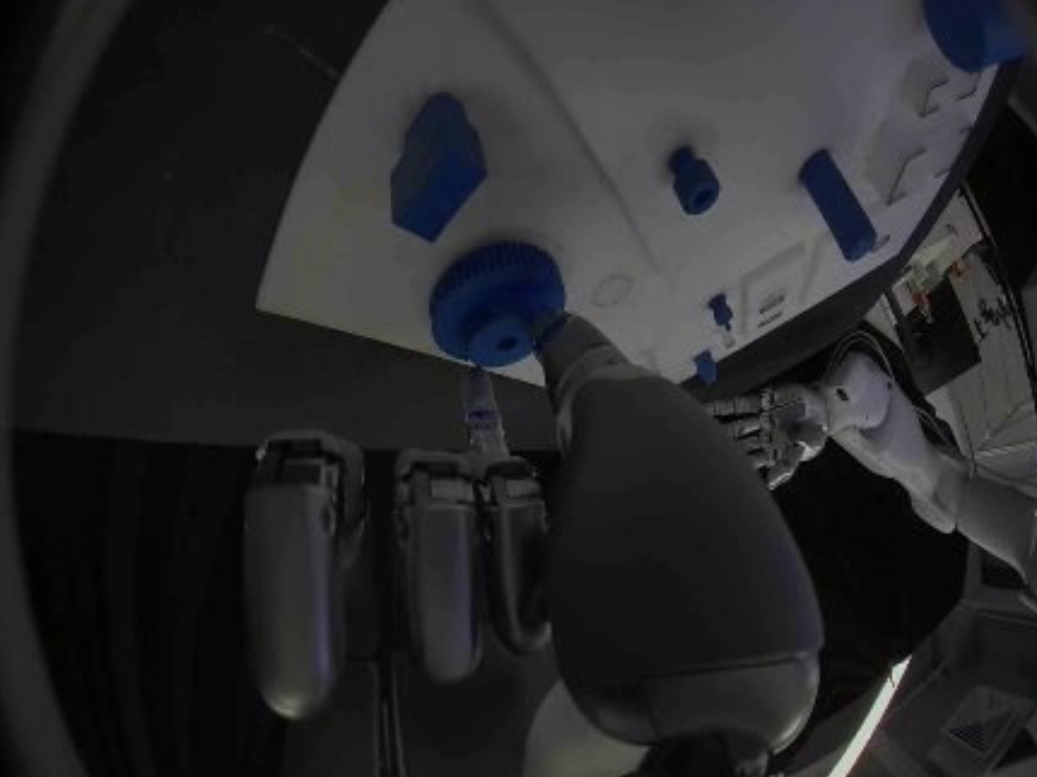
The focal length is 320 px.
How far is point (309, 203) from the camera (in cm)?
7.2
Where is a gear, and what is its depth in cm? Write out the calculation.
Location: (495, 298)
Edge pixels: (456, 355), (534, 247)
Apparent size = sqrt((534 - 456)^2 + (355 - 247)^2) = 133 px
Real size: about 5.2 cm
Depth = focal length * real size / apparent size = 320 * 5.2 / 133 = 12.5 cm
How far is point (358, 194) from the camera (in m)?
0.078
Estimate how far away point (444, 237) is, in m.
0.106
